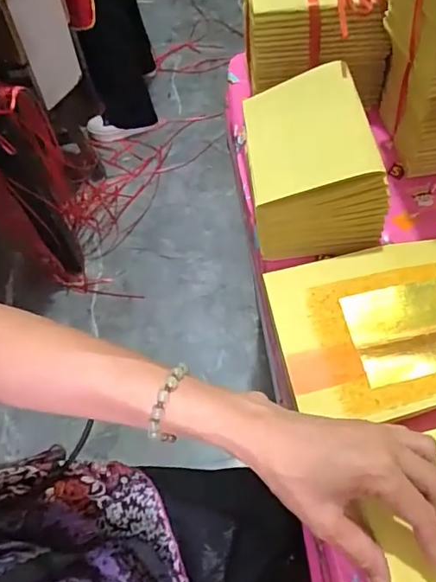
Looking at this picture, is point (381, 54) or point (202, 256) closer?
point (381, 54)

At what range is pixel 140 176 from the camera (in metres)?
1.588

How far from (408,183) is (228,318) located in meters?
0.788

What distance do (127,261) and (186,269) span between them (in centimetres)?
16.9

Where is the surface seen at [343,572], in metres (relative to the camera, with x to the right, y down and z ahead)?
(0.091, 0.200, 0.357)

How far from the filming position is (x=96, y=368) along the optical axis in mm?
343

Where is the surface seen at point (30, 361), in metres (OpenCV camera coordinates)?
(-0.117, 0.043, 0.339)

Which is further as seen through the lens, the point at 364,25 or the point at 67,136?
the point at 67,136

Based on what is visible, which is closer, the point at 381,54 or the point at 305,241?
the point at 305,241

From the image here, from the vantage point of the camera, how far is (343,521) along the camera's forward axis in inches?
12.38

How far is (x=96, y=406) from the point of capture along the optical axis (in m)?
0.351

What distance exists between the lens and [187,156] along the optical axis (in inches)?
63.46

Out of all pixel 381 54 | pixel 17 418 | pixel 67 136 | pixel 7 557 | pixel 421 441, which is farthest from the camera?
pixel 67 136

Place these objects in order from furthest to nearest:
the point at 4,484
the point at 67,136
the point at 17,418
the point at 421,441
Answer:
the point at 67,136 → the point at 17,418 → the point at 4,484 → the point at 421,441

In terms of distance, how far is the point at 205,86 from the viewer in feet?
5.794

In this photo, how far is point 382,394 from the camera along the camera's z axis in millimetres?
396

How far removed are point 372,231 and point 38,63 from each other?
117.5 centimetres

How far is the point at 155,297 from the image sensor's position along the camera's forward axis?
1.398 m

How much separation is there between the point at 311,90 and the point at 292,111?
29 mm

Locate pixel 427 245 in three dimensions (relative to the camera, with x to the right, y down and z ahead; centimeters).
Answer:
(20.6, -4.6, 46.1)

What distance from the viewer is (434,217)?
509 mm

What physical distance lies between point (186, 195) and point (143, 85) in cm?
58.7

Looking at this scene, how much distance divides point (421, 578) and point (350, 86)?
0.418m
